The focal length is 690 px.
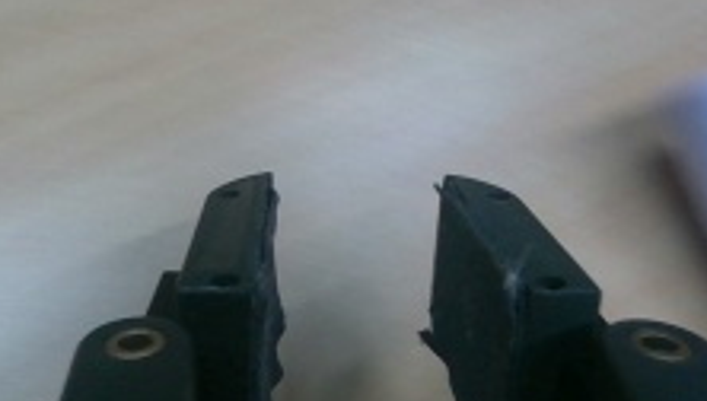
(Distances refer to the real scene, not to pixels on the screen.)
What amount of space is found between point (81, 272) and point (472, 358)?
73mm

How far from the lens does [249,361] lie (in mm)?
72

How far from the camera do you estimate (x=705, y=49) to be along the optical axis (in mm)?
171

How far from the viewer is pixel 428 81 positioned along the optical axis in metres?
0.152

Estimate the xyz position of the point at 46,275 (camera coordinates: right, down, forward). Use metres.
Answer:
(-0.054, 0.013, 0.117)

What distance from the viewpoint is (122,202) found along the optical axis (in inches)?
4.98

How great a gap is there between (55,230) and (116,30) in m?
0.048

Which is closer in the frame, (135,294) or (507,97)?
(135,294)

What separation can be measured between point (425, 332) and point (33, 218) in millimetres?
74

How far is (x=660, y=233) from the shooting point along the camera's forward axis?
0.144 metres

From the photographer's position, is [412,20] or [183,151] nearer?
[183,151]

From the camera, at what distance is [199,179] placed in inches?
5.18

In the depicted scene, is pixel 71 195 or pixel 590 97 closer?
pixel 71 195

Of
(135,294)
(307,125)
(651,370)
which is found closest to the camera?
(651,370)

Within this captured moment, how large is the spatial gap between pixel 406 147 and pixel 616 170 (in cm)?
4.5

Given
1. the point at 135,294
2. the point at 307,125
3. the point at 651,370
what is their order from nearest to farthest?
the point at 651,370 → the point at 135,294 → the point at 307,125

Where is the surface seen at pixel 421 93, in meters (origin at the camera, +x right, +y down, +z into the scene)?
(0.014, -0.023, 0.151)

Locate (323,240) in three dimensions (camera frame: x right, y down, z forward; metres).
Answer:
(-0.006, 0.008, 0.130)

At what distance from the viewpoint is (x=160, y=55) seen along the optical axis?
0.144 m

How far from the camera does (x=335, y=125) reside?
14.3 cm

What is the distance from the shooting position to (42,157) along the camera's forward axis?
0.128 m

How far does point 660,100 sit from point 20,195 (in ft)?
0.451

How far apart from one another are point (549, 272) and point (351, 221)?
0.064 metres
